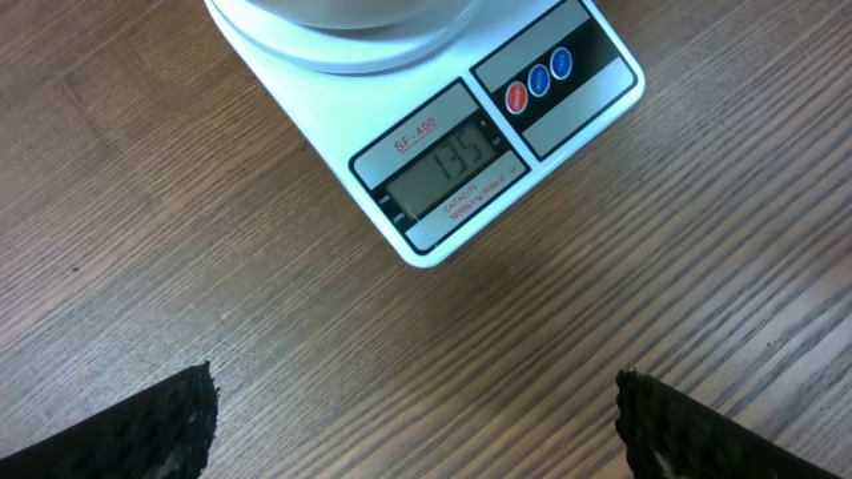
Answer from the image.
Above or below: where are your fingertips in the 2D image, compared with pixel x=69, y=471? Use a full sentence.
In the 2D image, the fingertips are above pixel x=69, y=471.

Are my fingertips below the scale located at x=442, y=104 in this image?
Yes.

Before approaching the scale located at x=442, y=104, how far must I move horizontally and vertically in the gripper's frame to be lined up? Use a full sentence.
The sideways and vertical offset from the gripper's axis to the scale located at x=442, y=104 is 0.7 cm right and 4.1 cm up.

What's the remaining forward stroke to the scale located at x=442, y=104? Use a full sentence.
The approach-axis offset between the TCP and the scale located at x=442, y=104 is 13.7 cm.

